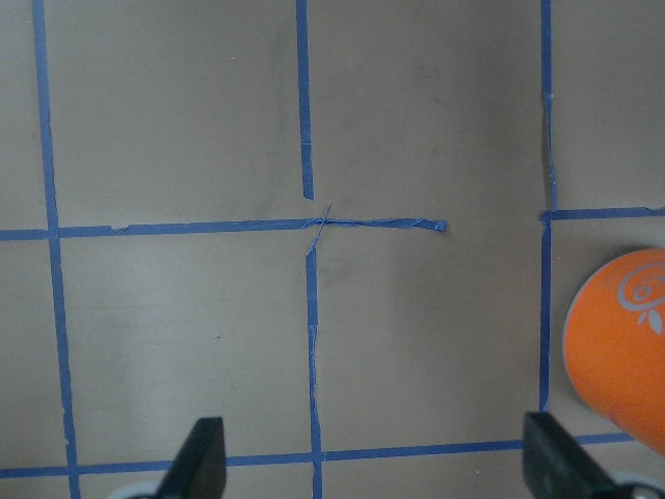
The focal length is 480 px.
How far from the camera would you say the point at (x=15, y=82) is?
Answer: 44.4 centimeters
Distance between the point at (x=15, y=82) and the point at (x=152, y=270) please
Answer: 21.3 centimeters
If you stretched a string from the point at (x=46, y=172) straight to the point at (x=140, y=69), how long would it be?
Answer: 13.1 centimeters
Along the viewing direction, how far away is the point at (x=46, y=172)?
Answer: 45.2 centimeters
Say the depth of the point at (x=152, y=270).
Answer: 46.5 centimeters
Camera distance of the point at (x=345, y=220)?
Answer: 47.0 centimeters
